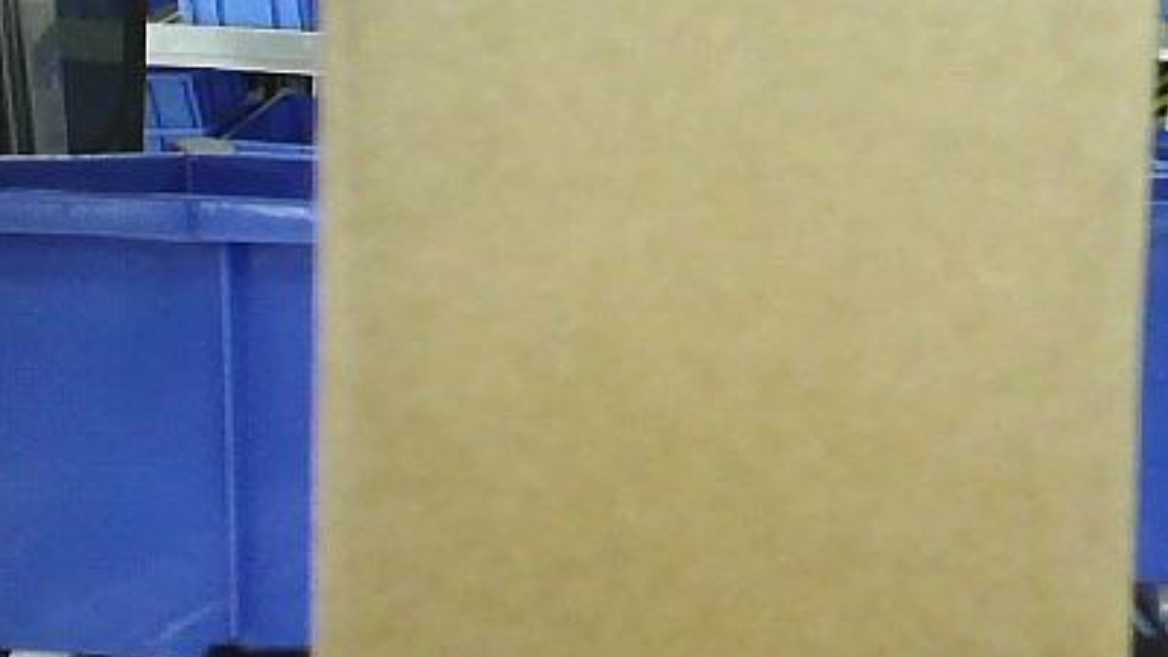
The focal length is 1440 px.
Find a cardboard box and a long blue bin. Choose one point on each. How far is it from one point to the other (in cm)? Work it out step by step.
Cardboard box: pixel (734, 331), depth ~ 8.2 cm
Long blue bin: pixel (21, 416), depth ~ 52.5 cm
Difference across the image ~ 24.6 cm
Depth difference = 52.5 - 8.2 = 44.3 cm
Straight-line distance = sqrt(difference across the image**2 + depth difference**2) = sqrt(24.6**2 + 44.3**2) = 50.7 cm
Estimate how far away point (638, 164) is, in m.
0.081
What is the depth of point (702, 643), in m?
0.084
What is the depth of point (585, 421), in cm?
8.3
